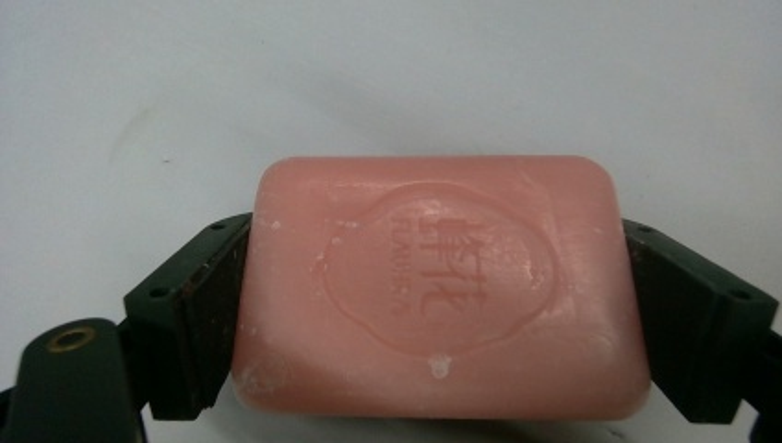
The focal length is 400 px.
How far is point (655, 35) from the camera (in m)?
0.132
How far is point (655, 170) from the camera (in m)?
0.115
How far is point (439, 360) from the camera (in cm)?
7.0
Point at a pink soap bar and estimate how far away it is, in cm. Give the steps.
Position in the image: (438, 296)
Edges: (244, 287), (631, 287)
Span in pixels = 631 - 244 = 387 px
True span ≈ 7.4 cm
Distance = focal length · true span / span in pixels = 400 · 7.4 / 387 = 7.6 cm
